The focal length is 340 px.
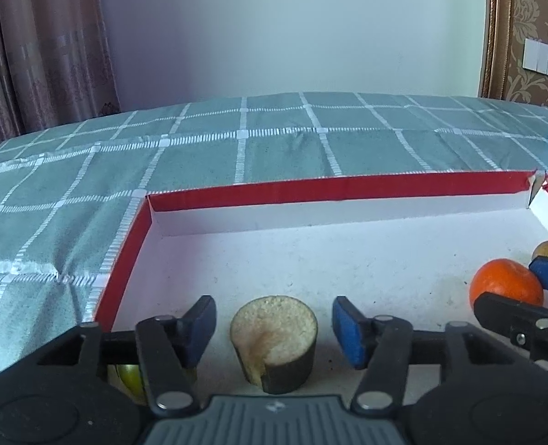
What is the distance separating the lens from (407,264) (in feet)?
0.677

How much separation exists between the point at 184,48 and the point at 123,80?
0.282 meters

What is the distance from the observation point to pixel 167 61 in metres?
1.030

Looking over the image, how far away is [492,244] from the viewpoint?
8.45 inches

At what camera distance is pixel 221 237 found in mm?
236

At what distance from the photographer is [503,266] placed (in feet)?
0.501

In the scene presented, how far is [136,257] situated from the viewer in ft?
0.643

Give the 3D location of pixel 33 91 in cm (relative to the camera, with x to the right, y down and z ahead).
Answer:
(-66.7, -36.0, 71.9)

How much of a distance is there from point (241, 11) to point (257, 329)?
1030 millimetres

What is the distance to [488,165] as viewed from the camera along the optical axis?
316 millimetres

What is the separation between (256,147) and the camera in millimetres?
359

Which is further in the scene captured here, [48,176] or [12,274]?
[48,176]

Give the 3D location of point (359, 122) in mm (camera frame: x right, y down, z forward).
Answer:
(107, -126, 409)

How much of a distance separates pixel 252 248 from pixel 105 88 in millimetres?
1176

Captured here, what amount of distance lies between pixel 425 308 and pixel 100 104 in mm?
1272

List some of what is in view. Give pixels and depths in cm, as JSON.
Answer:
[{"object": "small green-yellow fruit", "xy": [129, 377], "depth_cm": 12.4}]

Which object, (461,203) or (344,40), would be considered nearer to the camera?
(461,203)

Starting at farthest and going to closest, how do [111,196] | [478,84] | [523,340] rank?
[478,84], [111,196], [523,340]
